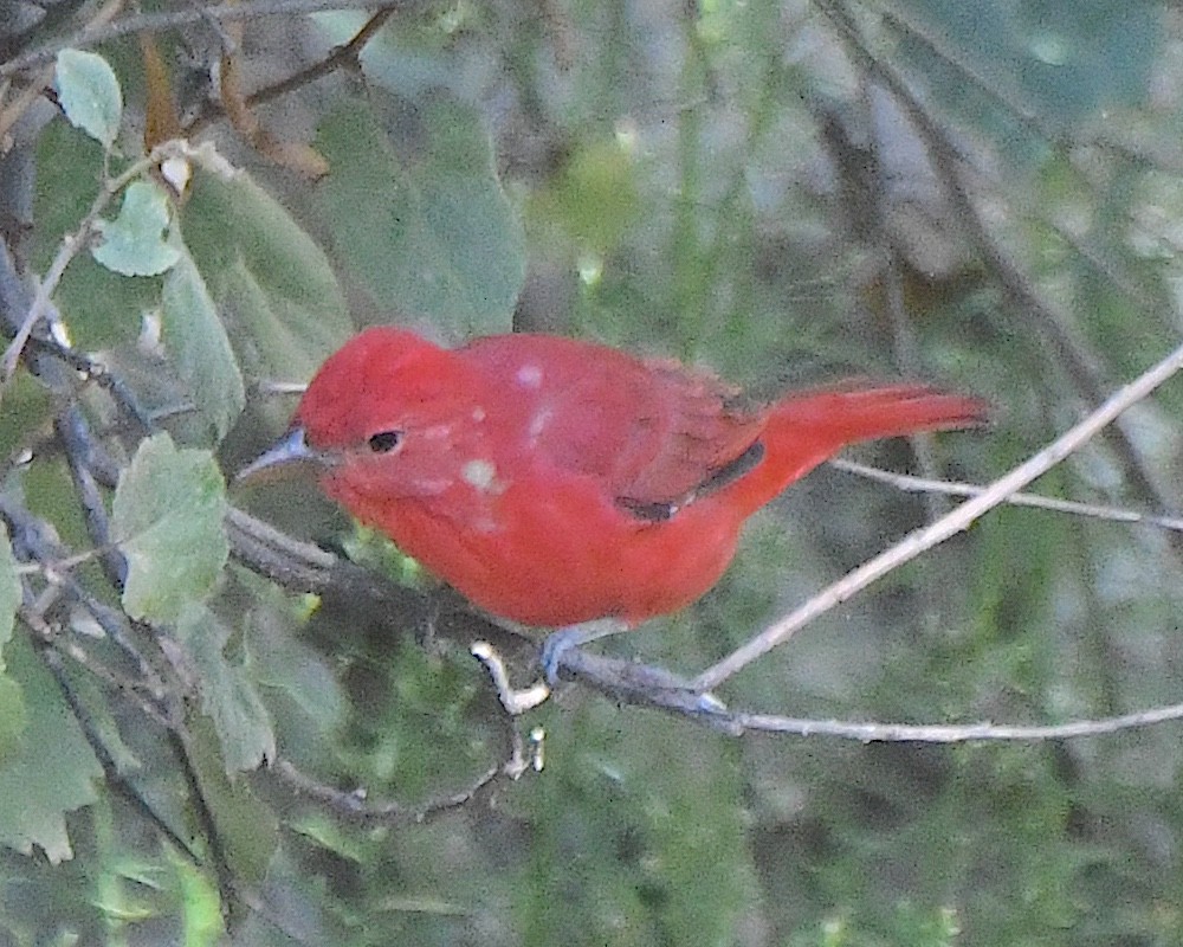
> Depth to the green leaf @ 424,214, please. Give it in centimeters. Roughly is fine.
51
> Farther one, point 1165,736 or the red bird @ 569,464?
point 1165,736
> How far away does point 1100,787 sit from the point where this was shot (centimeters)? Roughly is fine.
79
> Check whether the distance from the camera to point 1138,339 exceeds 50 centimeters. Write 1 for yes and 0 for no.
1
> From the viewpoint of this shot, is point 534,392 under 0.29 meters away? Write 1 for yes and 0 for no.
0
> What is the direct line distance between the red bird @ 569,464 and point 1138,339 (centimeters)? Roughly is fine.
23
